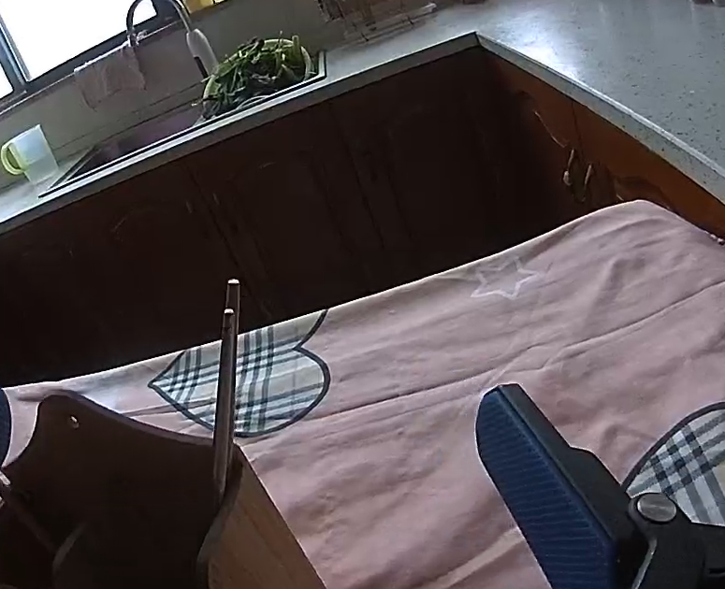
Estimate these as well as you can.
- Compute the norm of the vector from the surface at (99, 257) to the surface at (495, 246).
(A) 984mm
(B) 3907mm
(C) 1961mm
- (A) 984mm
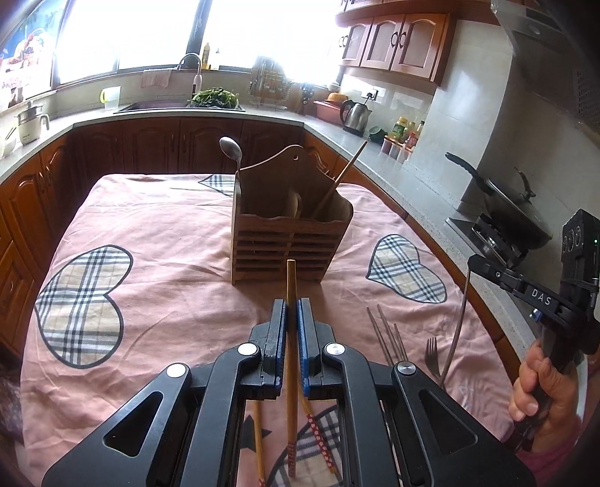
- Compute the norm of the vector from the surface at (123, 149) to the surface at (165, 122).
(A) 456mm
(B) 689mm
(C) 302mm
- (C) 302mm
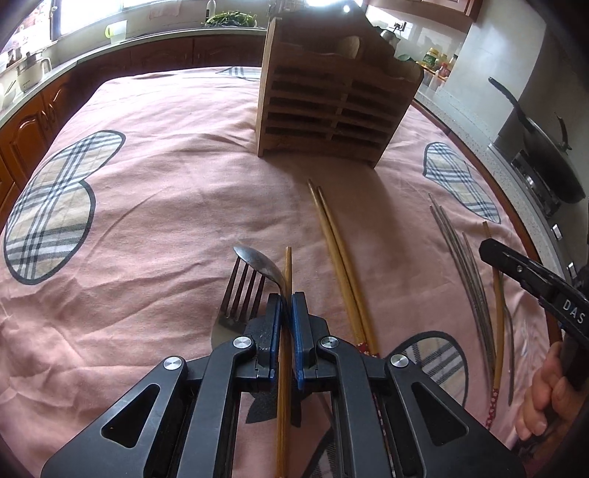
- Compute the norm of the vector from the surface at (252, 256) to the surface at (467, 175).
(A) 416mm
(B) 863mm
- (A) 416mm
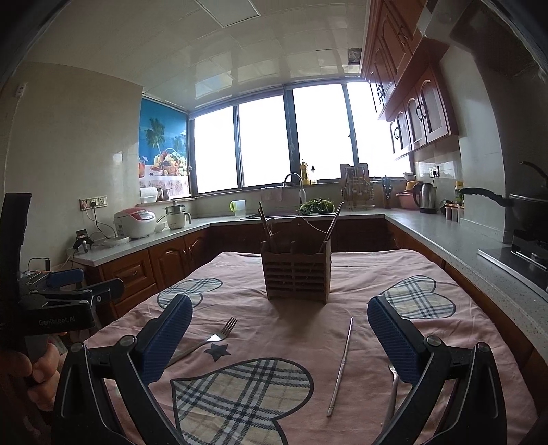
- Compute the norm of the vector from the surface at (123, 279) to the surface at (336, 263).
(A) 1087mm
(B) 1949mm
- (A) 1087mm
